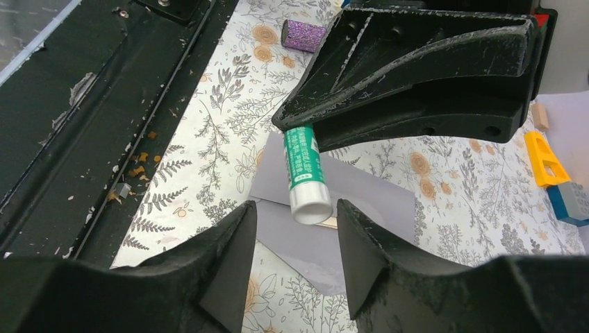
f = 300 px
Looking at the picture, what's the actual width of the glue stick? Just about 0.017 metres.
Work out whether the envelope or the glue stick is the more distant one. The envelope, by depth.
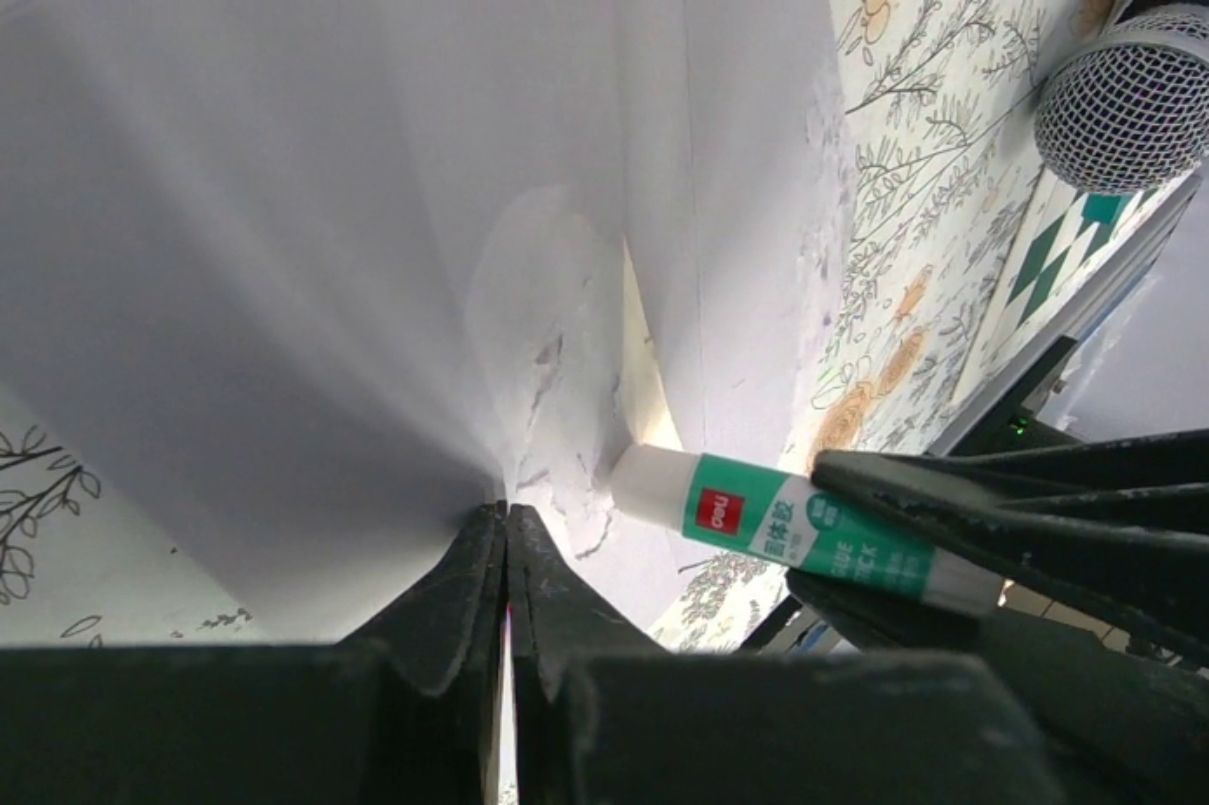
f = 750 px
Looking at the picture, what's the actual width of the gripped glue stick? Just about 0.016 metres.
